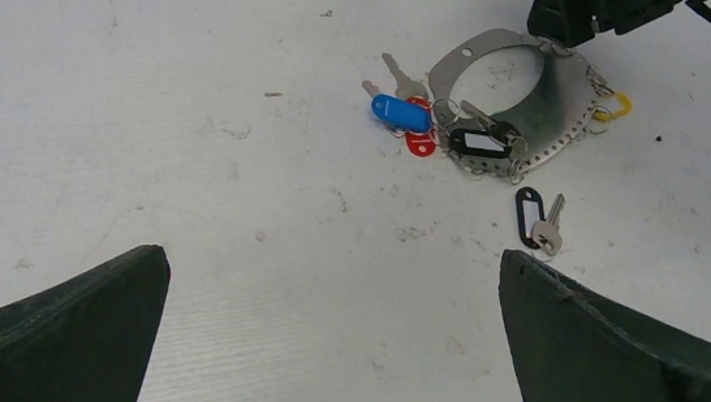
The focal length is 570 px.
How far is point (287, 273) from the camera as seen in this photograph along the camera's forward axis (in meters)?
0.356

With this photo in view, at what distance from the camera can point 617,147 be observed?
0.464m

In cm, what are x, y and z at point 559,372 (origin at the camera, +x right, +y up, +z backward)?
(3.8, -3.2, -10.6)

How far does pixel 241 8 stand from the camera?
0.433 meters

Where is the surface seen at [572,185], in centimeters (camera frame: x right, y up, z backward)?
(16.8, 1.2, -43.7)

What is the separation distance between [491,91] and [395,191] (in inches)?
5.15

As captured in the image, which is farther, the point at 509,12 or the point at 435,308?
the point at 509,12

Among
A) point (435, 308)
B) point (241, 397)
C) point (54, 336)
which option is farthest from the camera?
point (435, 308)

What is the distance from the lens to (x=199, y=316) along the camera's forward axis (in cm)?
33.2

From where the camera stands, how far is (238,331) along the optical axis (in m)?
0.334

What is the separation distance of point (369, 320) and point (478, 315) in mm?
75

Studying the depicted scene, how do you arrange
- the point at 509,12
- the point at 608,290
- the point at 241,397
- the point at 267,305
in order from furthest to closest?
1. the point at 509,12
2. the point at 608,290
3. the point at 267,305
4. the point at 241,397

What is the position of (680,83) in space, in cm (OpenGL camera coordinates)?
(29.9, 10.8, -51.5)

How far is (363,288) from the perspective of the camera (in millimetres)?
364

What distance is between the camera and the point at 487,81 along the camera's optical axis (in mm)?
461

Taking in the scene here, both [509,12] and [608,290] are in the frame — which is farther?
[509,12]

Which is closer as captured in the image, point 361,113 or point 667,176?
point 361,113

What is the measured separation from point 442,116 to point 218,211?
7.27 inches

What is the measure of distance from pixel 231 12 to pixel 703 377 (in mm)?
421

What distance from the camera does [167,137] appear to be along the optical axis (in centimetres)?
37.4

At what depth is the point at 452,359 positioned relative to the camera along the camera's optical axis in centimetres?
35.8
